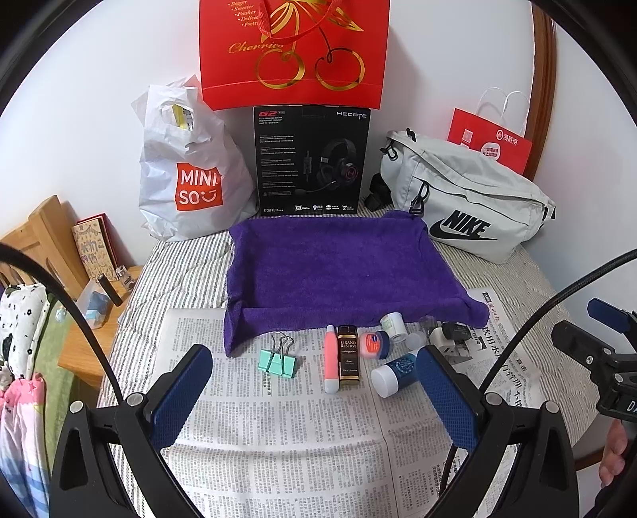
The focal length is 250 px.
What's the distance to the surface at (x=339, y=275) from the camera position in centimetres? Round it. ~38cm
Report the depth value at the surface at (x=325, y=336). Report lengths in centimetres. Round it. ~29cm
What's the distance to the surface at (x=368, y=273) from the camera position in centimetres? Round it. ~38cm
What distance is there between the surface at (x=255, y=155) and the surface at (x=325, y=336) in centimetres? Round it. ~34cm
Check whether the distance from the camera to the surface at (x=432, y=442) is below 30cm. yes
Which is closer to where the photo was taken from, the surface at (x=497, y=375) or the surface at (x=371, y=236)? the surface at (x=497, y=375)
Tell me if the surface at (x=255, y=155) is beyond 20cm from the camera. yes
